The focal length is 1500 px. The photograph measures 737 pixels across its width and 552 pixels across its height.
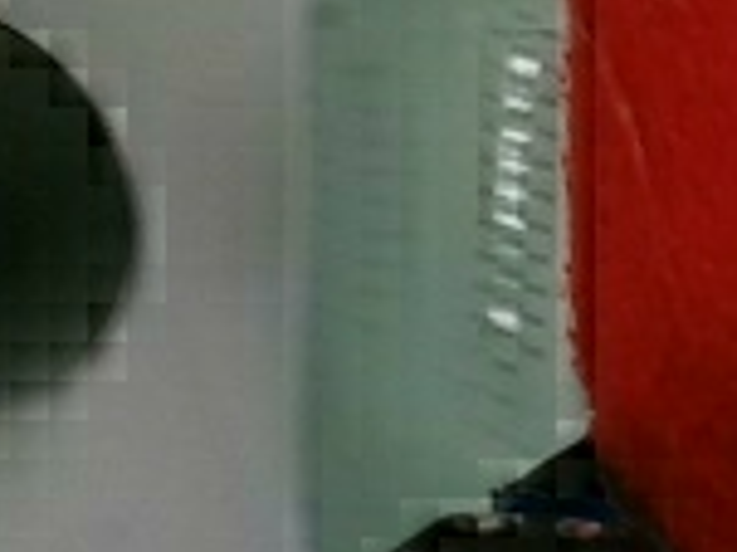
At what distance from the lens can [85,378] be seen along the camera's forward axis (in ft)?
1.209

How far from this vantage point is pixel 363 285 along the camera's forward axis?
34.4cm

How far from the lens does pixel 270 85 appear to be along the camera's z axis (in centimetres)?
36.0

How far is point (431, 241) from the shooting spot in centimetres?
33.8

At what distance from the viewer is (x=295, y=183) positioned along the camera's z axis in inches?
14.16

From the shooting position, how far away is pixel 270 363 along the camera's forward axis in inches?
14.30

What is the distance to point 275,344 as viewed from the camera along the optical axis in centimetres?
36.3

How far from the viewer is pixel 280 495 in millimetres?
363

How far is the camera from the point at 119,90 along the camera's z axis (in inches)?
14.39
